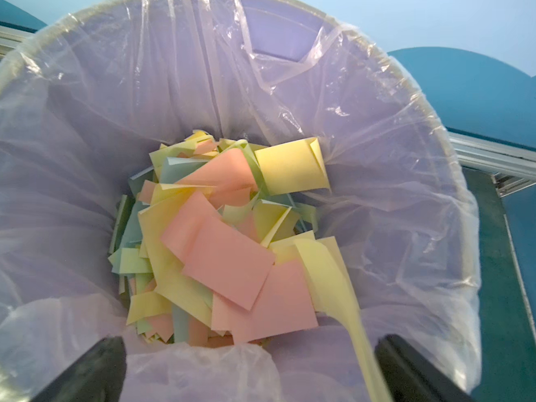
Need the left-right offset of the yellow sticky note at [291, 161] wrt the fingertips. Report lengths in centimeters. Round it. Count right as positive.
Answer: +4
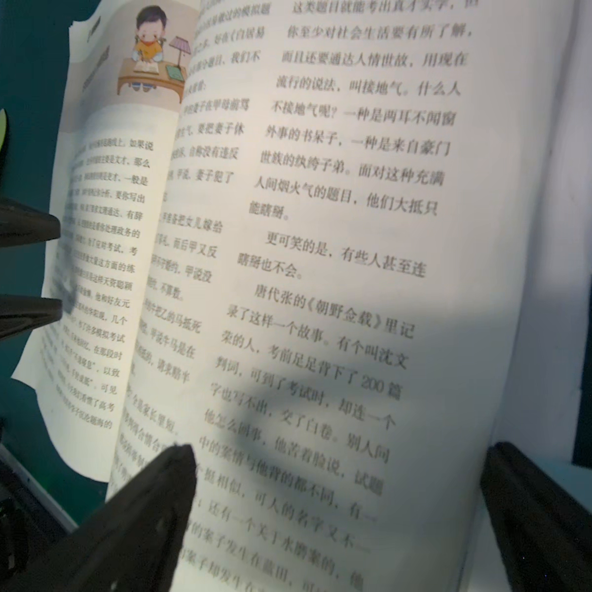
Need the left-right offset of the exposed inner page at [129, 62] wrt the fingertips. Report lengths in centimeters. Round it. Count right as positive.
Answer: -11
